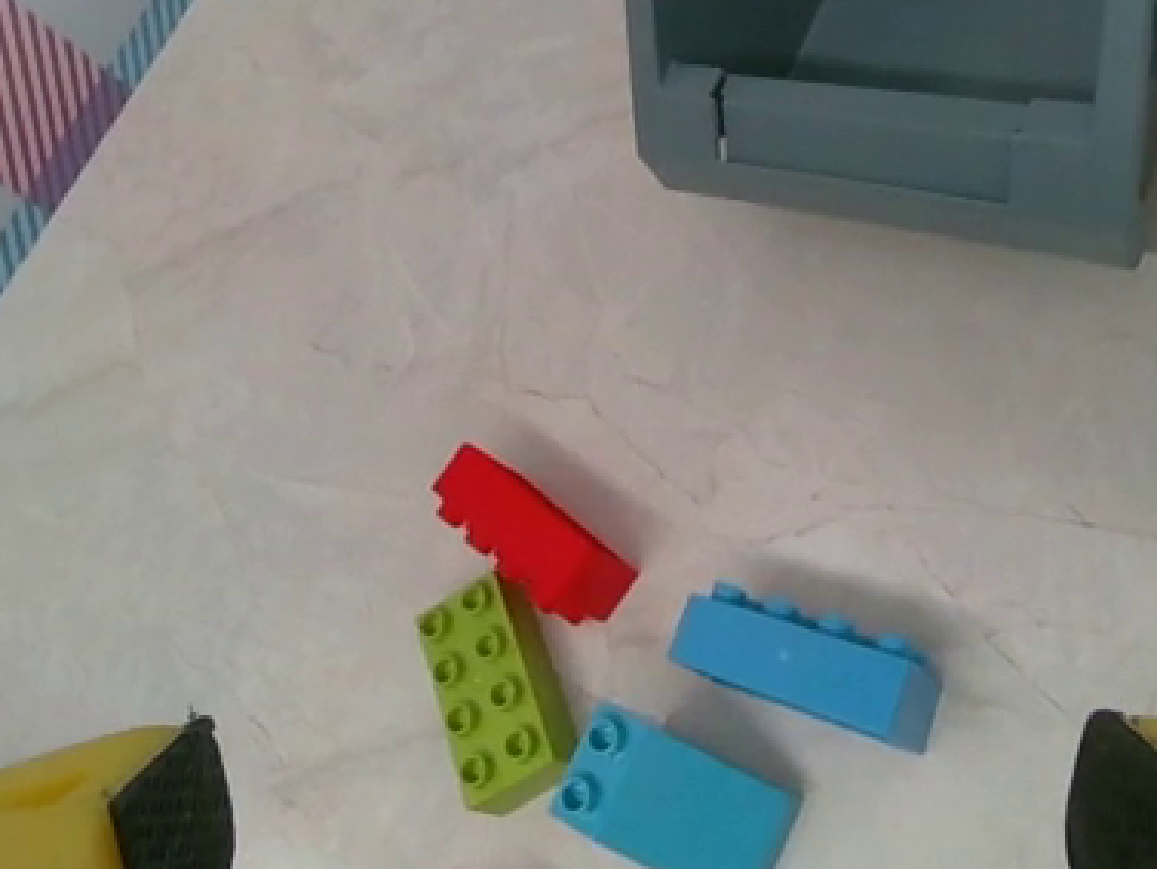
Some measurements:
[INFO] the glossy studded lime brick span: 7 centimeters.
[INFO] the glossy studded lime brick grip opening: 3 centimeters.
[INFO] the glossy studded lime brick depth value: 35 centimeters.
